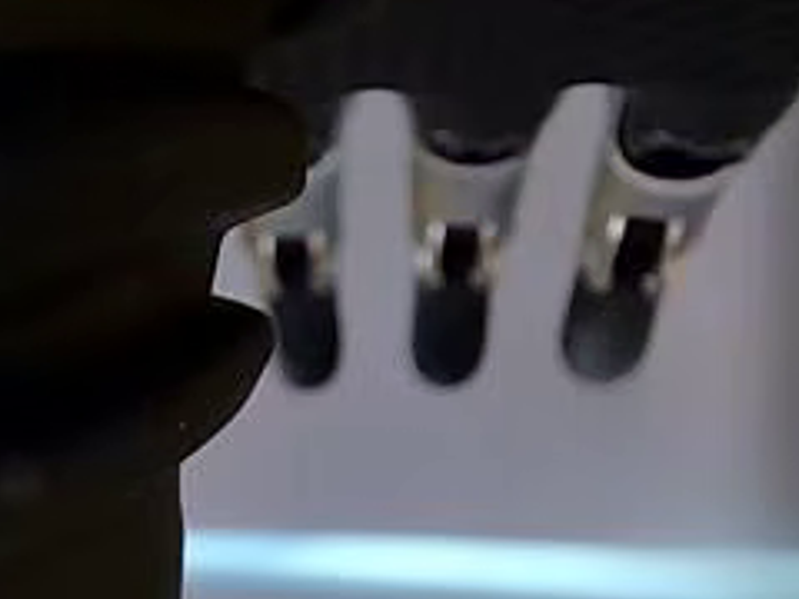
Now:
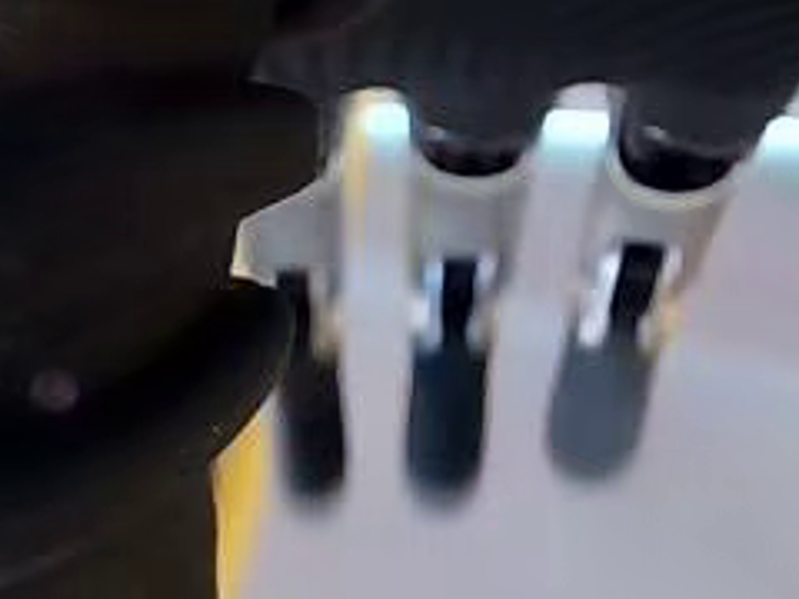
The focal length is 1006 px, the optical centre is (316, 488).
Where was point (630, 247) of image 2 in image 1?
on the gripper
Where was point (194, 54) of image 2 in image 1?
on the gripper
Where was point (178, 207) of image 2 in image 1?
on the gripper
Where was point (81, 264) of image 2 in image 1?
on the gripper
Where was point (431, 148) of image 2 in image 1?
on the gripper
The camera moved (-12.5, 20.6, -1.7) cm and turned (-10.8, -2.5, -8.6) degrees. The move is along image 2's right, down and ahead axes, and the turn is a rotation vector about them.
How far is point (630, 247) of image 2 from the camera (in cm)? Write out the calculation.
Match in image 1: it moves with the camera, so can't triangulate
Depth by eye ~ 15.3 cm
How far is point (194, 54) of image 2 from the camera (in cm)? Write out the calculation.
Match in image 1: it moves with the camera, so can't triangulate
Depth by eye ~ 5.8 cm
